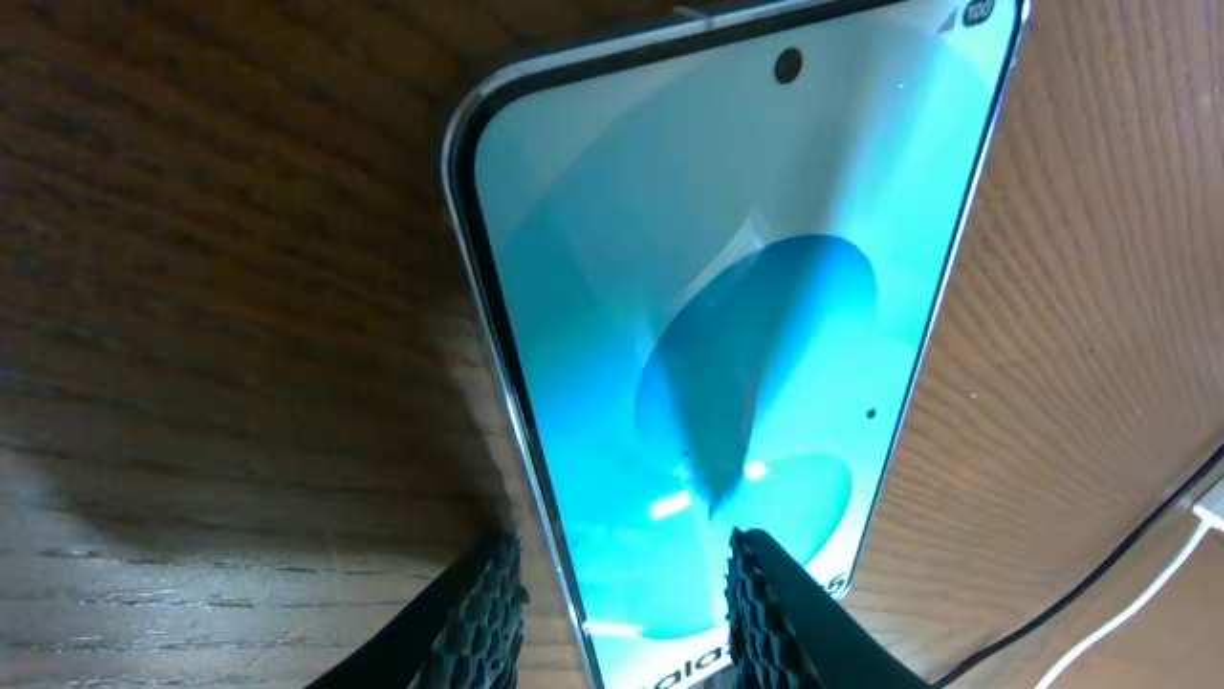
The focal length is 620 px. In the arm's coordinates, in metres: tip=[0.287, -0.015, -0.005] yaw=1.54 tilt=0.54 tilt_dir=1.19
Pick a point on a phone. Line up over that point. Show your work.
Phone: at (712, 169)
Where the gripper would land: (604, 554)
Error right in the image ≈ 0.010 m
Error up in the image ≈ 0.061 m
Image right, in the arm's axes = (cos(yaw), sin(yaw)) = (cos(1.54), sin(1.54)) = (0.031, 1.000)
Image up, in the arm's axes = (-sin(yaw), cos(yaw)) = (-1.000, 0.031)
Move = error right × image right + error up × image up = 0.010 × (0.031, 1.000) + 0.061 × (-1.000, 0.031) = (-0.061, 0.012) m
Target = tip + move = (0.287, -0.015) + (-0.061, 0.012) = (0.226, -0.003) m
Length of the move = √((-0.061)² + 0.012²) = 0.062 m
Lined up already (within 0.02 m)? 0.062 ≥ 0.02, so no
